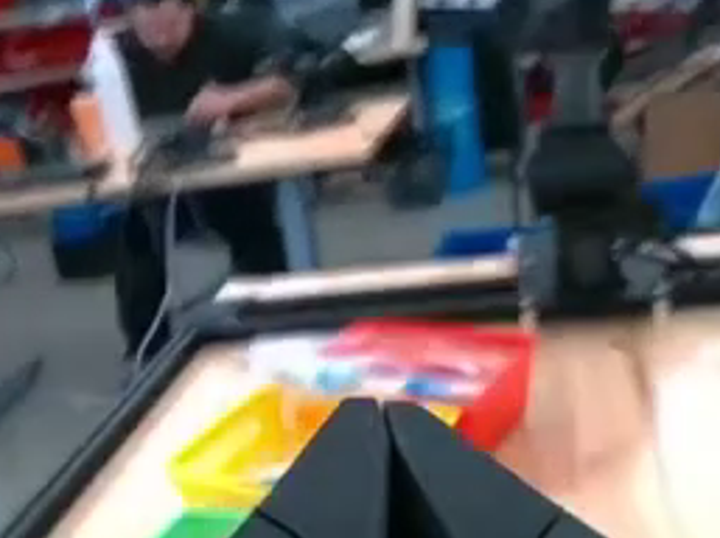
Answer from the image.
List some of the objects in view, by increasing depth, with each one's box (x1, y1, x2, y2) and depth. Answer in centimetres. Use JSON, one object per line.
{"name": "yellow plastic bin", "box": [168, 384, 459, 510], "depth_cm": 59.9}
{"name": "red storage box", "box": [325, 319, 535, 454], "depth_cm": 63.3}
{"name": "white bottle", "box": [84, 28, 140, 165], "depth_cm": 253.1}
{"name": "blue trash bin", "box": [423, 45, 487, 193], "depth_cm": 370.6}
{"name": "red storage box", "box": [3, 22, 92, 73], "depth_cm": 496.0}

